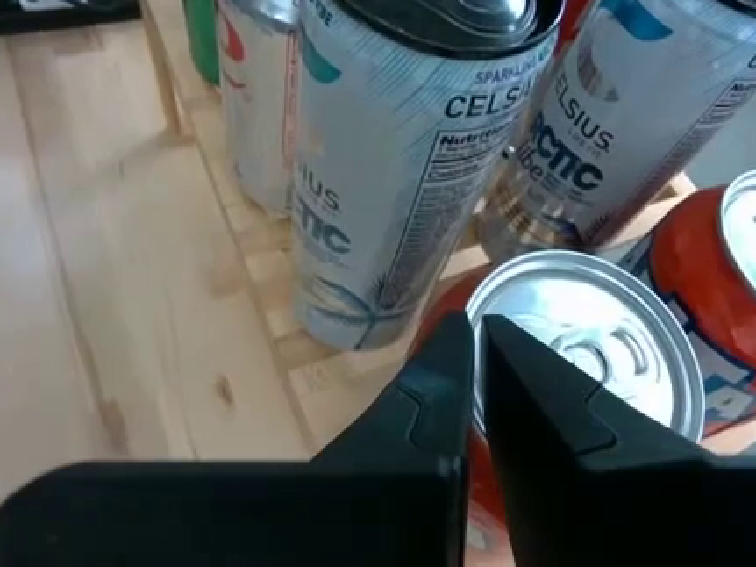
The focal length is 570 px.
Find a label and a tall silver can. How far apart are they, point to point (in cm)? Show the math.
Label: at (409, 113), depth ≈ 11.6 cm
Tall silver can: at (428, 20), depth ≈ 11.0 cm
Offset across the image ≈ 1.7 cm
Depth offset = 11.6 − 11.0 = 0.6 cm
Straight-line distance = √(offset across the image² + depth offset²) = √(1.7² + 0.6²) = 1.8 cm
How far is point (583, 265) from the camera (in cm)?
12.8
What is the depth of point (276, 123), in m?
0.205
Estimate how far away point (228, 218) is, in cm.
25.4
